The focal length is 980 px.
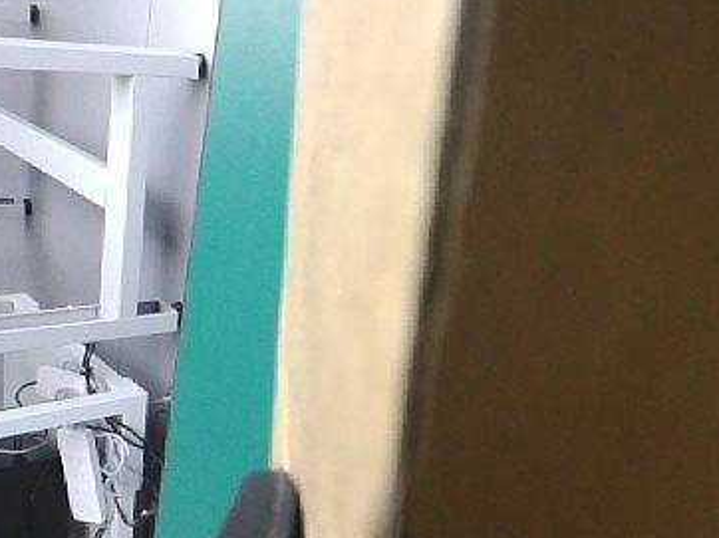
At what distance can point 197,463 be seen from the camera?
1.792 ft

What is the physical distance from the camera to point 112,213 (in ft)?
7.00

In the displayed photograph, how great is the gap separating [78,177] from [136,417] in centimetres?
57.9

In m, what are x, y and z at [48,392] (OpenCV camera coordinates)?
(-0.760, 0.302, 2.361)

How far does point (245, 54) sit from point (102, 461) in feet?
6.24

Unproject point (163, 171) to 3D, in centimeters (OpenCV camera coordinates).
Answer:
(-44.5, -22.2, 221.3)

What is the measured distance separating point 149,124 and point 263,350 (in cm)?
183.0

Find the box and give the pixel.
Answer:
(664, 253)

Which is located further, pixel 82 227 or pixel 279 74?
pixel 82 227

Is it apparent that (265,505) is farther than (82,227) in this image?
No

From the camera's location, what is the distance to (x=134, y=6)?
225.5cm

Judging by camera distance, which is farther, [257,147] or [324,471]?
[257,147]

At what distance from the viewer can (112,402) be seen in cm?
217.8

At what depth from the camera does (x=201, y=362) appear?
534 mm

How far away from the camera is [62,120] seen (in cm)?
257.1

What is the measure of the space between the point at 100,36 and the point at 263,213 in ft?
6.85

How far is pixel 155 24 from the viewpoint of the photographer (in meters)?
2.19

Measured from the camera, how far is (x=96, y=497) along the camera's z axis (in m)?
2.19
